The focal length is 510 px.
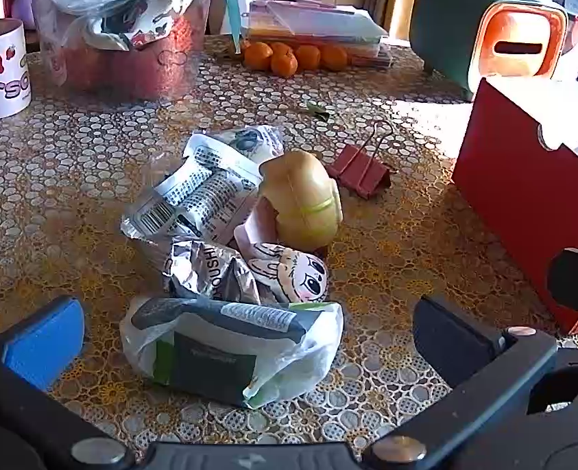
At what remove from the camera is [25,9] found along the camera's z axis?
58.46 inches

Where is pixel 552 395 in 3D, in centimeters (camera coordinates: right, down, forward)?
(5.1, 3.2, 8.7)

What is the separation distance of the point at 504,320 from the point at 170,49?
432 mm

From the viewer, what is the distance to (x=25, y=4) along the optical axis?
1485 mm

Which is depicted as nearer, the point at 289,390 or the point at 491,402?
the point at 491,402

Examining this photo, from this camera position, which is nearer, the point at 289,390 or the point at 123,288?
the point at 289,390

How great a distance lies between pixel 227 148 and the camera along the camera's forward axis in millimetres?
387

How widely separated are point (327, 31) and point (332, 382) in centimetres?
52.1

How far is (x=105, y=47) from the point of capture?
48.5 centimetres

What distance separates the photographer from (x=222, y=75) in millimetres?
619

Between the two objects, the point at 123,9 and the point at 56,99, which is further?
the point at 56,99

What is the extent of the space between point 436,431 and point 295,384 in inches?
8.26

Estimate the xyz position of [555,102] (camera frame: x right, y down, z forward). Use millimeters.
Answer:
(271, -125, 456)

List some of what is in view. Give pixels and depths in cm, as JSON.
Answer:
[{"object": "foil wrapper", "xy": [211, 272], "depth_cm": 27.9}, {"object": "orange-green organizer", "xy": [489, 32], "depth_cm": 57.3}, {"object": "dark packet", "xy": [232, 348], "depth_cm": 25.1}, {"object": "barcode packet", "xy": [190, 197], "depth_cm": 35.1}, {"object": "pink binder clip", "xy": [362, 169], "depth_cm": 45.1}, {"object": "bunny-face pouch", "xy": [300, 276], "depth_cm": 32.5}]

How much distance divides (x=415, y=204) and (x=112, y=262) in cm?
26.0

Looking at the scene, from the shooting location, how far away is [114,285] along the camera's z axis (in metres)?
0.337

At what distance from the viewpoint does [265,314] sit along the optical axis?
0.815 feet

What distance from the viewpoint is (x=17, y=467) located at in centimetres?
5.4
